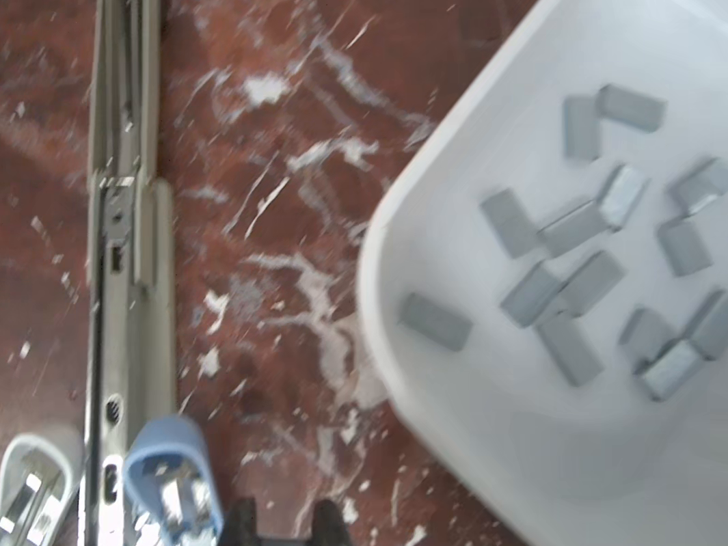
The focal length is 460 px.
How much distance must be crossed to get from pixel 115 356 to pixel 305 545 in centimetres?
12.1

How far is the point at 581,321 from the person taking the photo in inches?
8.65

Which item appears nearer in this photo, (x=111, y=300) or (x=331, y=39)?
(x=111, y=300)

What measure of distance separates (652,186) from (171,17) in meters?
0.239

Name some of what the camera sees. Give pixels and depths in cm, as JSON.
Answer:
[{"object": "white plastic tray", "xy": [377, 269], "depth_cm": 14.5}, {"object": "small blue plastic stapler", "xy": [167, 460], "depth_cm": 14.6}, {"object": "small white plastic stapler", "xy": [25, 503], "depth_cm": 15.5}, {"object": "loose staples", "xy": [595, 284], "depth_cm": 22.0}, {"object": "long grey metal stapler", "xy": [128, 163], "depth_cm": 18.0}]

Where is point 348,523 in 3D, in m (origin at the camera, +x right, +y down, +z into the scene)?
(-0.008, 0.097, 0.197)

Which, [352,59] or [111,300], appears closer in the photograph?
[111,300]

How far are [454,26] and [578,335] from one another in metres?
0.147

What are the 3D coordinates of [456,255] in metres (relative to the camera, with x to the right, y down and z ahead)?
(0.038, -0.007, 0.216)

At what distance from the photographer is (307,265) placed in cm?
20.9

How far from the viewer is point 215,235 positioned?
204 millimetres

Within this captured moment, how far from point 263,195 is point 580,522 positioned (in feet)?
0.591

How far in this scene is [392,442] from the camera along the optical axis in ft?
0.670

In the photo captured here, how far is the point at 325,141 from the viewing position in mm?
219

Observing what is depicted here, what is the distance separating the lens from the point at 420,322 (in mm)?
208

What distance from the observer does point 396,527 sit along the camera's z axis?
0.656 feet

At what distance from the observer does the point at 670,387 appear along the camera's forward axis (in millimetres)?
218

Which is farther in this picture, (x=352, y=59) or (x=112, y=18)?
(x=352, y=59)
